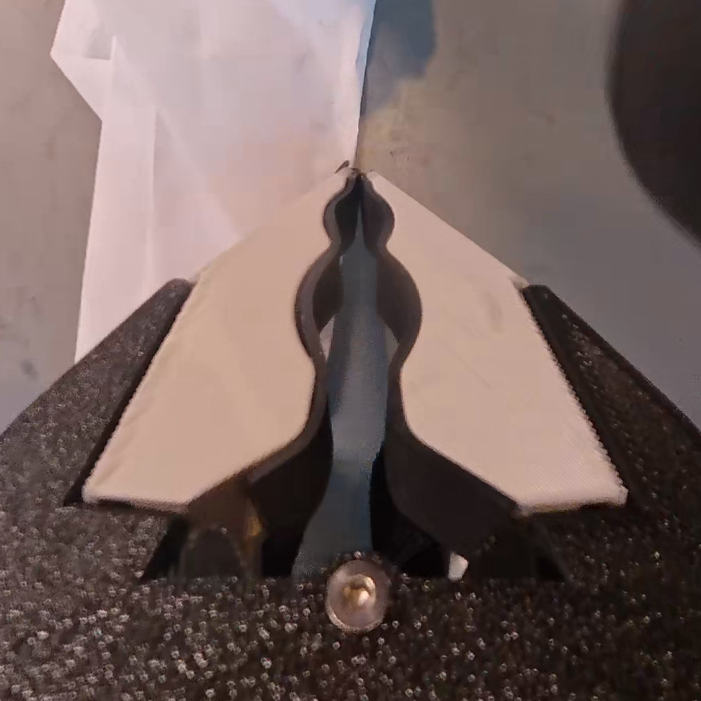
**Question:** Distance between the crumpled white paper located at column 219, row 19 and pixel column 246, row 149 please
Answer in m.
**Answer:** 0.036 m.

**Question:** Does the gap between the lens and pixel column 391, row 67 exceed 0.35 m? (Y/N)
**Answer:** N.

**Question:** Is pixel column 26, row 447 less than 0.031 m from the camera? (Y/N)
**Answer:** N.

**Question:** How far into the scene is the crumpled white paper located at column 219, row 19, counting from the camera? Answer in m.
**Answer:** 0.138 m.

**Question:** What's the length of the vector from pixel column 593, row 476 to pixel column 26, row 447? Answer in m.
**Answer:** 0.069 m.

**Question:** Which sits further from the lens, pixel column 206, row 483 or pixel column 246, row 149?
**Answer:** Pixel column 246, row 149.

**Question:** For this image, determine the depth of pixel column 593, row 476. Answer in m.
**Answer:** 0.070 m.

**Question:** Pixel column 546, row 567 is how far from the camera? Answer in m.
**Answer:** 0.064 m.

